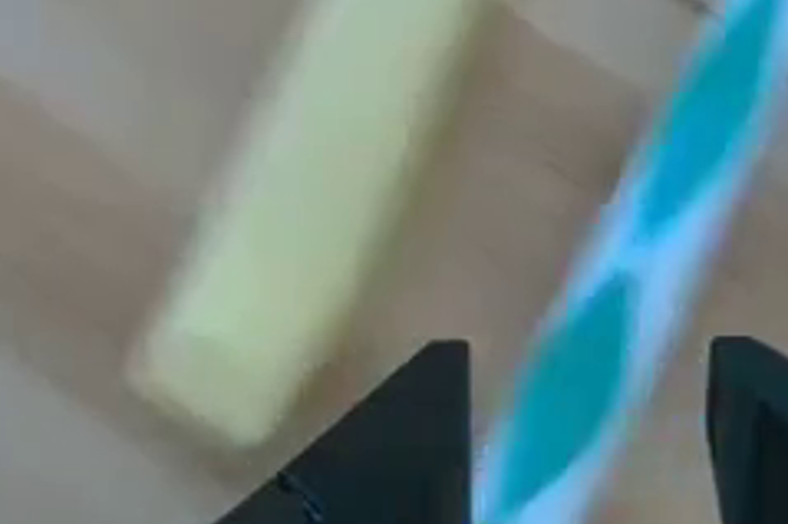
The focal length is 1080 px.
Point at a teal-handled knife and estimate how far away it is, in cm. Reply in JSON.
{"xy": [628, 298], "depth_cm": 11.9}
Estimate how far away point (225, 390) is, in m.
0.130
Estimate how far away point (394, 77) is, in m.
0.127
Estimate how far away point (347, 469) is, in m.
0.076
